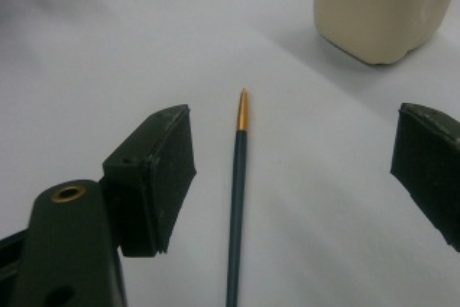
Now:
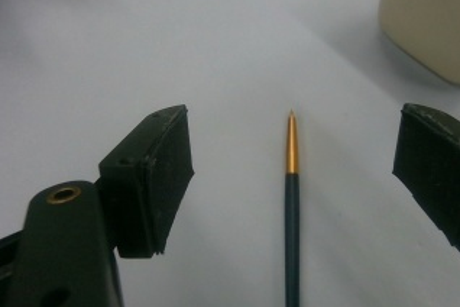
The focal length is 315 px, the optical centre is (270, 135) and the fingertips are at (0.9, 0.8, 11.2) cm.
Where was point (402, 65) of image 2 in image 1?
[336, 57]
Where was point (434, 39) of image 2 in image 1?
[351, 29]
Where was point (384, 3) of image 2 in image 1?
[316, 6]
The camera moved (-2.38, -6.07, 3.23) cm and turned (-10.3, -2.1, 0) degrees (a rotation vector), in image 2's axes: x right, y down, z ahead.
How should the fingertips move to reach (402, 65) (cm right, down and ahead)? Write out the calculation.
Match in image 1: (336, 57)
Lens distortion: small
With the camera's turn undone = (336, 57) rotated by (10.3, 2.1, 0) degrees = (353, -8)
Parallax in y = -8 - 65 = -73 px
Pixels from centre = -8 - 135 = -143 px
Depth = (focal length · move down - pixels from centre · move ahead) / parallax = (315 · (-6.07) - (-143) · 3.23) / (-73) = (-1912.05 - (-461.89)) / (-73) = -1450.16 / (-73) = 19.9 cm
Right of the camera = (x - centre x) · depth / focal length = (402 - 270) · 19.9 / 315 = 8.3 cm
Down from the camera = (y - centre y) · depth / focal length = (65 - 135) · 19.9 / 315 = -4.4 cm
From the fingertips = (right, down, depth) - fingertips = (8.3, -4.4, 19.9) - (0.9, 0.8, 11.2) = (7.4, -5.2, 8.7) cm
Is that point where the fingertips would close? no
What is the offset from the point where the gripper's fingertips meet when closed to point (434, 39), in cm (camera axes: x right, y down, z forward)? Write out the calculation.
Match in image 1: (351, 29)
Lens distortion: small
With the camera's turn undone = (351, 29) rotated by (10.3, 2.1, 0) degrees = (371, -40)
Parallax in y = -40 - 39 = -79 px
Pixels from centre = -40 - 135 = -175 px
Depth = (focal length · move down - pixels from centre · move ahead) / parallax = (315 · (-6.07) - (-175) · 3.23) / (-79) = (-1912.05 - (-565.25)) / (-79) = -1346.8 / (-79) = 17.0 cm
Right of the camera = (x - centre x) · depth / focal length = (434 - 270) · 17.0 / 315 = 8.9 cm
Down from the camera = (y - centre y) · depth / focal length = (39 - 135) · 17.0 / 315 = -5.2 cm
From the fingertips = (right, down, depth) - fingertips = (8.9, -5.2, 17.0) - (0.9, 0.8, 11.2) = (8.0, -6.0, 5.8) cm
Is that point where the fingertips would close? no
